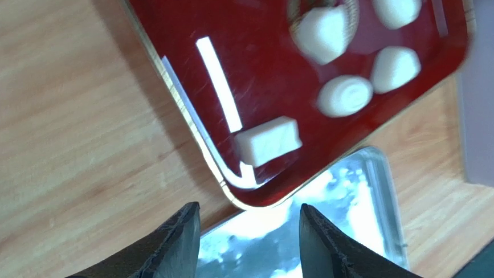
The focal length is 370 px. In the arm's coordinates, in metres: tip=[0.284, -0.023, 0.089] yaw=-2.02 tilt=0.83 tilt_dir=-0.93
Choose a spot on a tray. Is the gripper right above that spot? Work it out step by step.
Tray: at (172, 11)
Spot straight below the gripper: (188, 181)
Error right in the picture ≈ -0.010 m
Error up in the picture ≈ 0.094 m
Picture right, in the arm's axes = (cos(yaw), sin(yaw)) = (cos(-2.02), sin(-2.02)) = (-0.434, -0.901)
Picture up, in the arm's axes = (-sin(yaw), cos(yaw)) = (0.901, -0.434)
Move = error right * picture right + error up * picture up = -0.010 * (-0.434, -0.901) + 0.094 * (0.901, -0.434) = (0.089, -0.032) m
New position = tip + move = (0.284, -0.023) + (0.089, -0.032) = (0.373, -0.055) m
Distance to move = sqrt(0.089^2 + (-0.032)^2) = 0.095 m
Lined up (within 0.02 m)? 0.095 >= 0.02, so no
